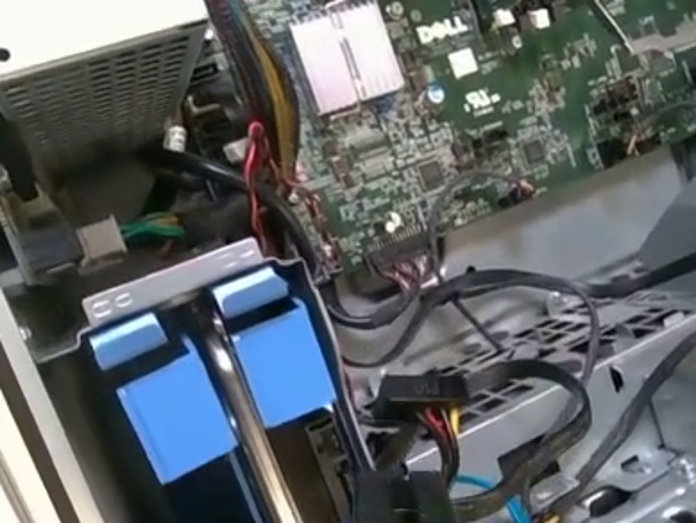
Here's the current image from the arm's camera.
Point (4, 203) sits 18.0 cm from the camera.
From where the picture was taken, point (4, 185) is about 17.8 cm away.
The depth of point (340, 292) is 33.6 cm.
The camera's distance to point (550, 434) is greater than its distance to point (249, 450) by 8.1 cm.
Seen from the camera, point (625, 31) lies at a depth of 38.2 cm.
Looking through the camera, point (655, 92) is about 38.8 cm away.
